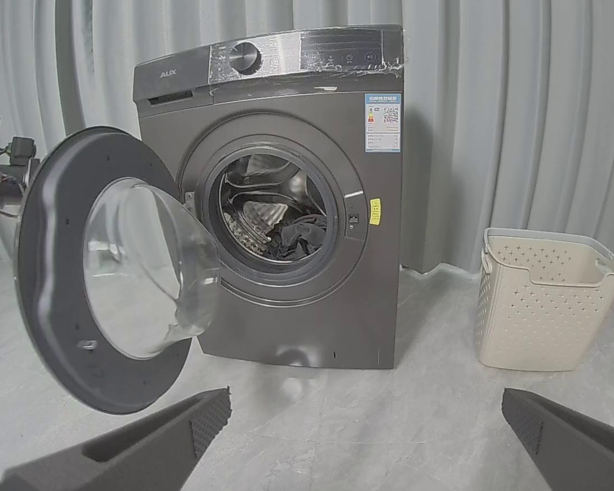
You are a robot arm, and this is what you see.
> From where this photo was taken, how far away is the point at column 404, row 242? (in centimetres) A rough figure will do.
about 123 cm
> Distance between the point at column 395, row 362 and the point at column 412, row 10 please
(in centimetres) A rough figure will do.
about 122 cm
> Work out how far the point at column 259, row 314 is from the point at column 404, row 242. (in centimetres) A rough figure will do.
about 74 cm
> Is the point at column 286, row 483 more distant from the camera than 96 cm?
no
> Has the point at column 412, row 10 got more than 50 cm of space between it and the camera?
yes
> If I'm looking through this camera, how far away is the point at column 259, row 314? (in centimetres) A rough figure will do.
about 78 cm
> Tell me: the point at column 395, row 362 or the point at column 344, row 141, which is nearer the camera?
the point at column 344, row 141
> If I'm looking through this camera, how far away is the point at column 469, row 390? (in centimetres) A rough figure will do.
about 67 cm
